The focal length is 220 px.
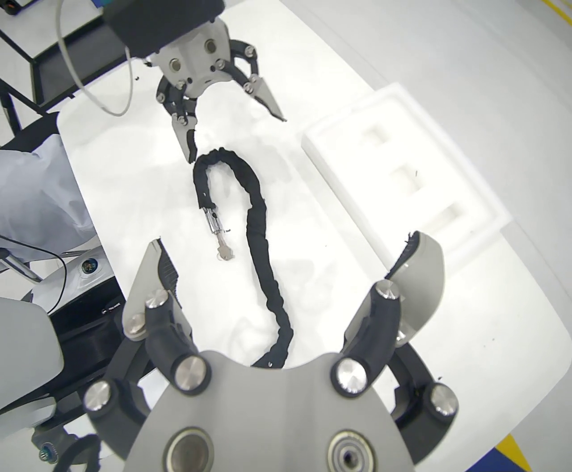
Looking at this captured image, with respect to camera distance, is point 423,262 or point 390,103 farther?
point 390,103

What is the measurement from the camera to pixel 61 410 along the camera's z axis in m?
0.515

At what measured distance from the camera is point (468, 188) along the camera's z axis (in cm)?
33.3

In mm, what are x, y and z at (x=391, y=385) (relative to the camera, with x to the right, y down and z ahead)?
(175, 249, 308)

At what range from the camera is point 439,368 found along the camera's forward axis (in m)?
0.309

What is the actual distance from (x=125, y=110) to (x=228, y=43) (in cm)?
37.5

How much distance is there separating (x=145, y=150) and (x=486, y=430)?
77.7 cm

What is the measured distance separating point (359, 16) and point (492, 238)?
1700mm

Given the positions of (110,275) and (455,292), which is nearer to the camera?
(455,292)

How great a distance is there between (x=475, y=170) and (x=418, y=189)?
0.102 metres

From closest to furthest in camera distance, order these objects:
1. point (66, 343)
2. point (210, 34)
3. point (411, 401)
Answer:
point (411, 401), point (210, 34), point (66, 343)

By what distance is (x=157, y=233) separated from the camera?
382 millimetres

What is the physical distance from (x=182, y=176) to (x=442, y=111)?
139.1 cm

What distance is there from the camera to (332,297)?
0.345 m

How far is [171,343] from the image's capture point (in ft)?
0.222

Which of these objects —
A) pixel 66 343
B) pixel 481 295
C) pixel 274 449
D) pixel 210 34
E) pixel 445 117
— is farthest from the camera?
pixel 445 117

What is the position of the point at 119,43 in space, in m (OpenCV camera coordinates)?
(-0.635, -0.722, 0.786)

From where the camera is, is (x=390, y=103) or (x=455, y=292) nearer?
(x=455, y=292)

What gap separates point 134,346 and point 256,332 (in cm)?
29.0

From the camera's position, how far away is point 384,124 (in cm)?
37.2

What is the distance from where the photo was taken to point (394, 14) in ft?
4.266

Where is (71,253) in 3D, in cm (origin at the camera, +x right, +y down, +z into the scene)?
(-60.1, 8.5, 58.8)

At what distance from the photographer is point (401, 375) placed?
0.076m
